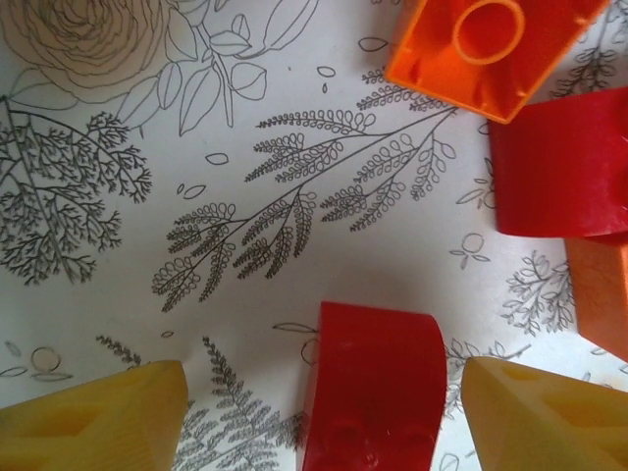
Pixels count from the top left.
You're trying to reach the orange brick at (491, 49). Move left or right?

right

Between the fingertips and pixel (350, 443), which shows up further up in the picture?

the fingertips

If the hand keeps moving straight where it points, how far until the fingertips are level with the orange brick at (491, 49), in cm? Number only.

2

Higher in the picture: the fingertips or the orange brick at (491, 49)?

the orange brick at (491, 49)

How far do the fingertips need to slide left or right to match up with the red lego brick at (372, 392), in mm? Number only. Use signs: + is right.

11

